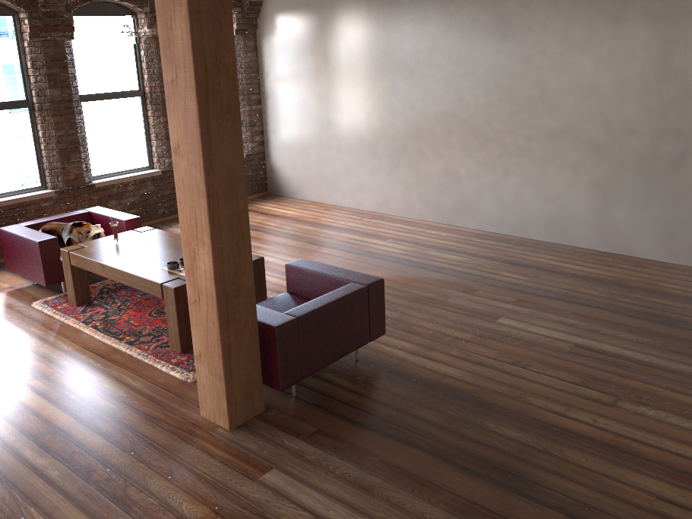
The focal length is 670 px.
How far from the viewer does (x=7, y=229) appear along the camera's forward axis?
264 inches

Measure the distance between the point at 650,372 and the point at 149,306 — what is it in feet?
13.7

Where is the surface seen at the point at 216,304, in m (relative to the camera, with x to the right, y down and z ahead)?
(-0.75, 0.26, 3.92)

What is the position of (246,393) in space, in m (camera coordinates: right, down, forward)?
(-0.62, 0.83, 4.22)

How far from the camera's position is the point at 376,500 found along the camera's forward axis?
3514 mm

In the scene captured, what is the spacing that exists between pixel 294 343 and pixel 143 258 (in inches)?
81.5

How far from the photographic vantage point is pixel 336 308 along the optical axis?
4550mm

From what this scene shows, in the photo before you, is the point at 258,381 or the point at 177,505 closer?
the point at 177,505

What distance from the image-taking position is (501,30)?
285 inches

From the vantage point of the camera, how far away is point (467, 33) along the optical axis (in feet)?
24.7

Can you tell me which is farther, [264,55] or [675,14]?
[264,55]

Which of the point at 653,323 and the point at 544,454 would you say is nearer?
the point at 544,454

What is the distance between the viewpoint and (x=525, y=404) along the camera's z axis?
4.32 metres

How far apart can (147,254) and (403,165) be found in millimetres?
3874

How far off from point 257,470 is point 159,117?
20.4ft

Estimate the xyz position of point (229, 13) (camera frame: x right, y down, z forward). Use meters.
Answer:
(-0.63, -1.33, 3.60)

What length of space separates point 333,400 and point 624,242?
159 inches

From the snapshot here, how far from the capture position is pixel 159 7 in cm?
355

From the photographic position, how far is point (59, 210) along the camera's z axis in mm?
8054

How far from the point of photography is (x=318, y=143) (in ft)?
31.2

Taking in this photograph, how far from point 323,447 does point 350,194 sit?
5.75m

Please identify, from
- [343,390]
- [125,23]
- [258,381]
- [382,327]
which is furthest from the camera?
[125,23]

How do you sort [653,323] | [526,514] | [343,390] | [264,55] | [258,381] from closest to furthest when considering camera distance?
1. [526,514]
2. [258,381]
3. [343,390]
4. [653,323]
5. [264,55]
